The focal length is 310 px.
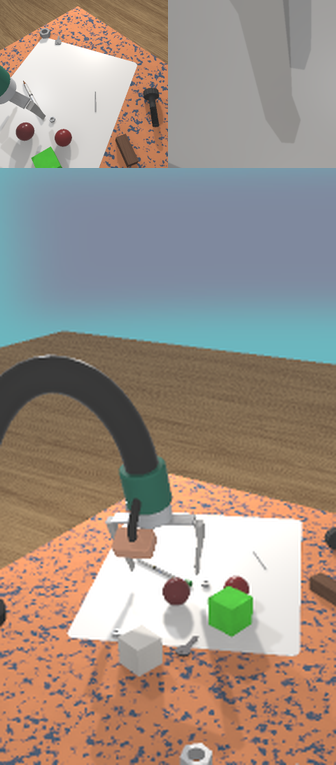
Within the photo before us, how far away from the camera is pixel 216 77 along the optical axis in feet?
0.363

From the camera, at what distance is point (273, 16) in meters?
0.104

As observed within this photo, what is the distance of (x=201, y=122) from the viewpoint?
11.8 cm

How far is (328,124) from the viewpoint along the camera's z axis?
4.82 inches

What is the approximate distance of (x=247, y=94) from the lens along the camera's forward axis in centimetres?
11.5

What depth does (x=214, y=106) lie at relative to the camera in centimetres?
11.6

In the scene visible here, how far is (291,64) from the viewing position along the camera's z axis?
111 mm

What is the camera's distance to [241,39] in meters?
0.106

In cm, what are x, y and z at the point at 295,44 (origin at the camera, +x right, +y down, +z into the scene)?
(1.4, -1.3, 10.8)

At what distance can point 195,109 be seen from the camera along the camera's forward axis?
0.379ft
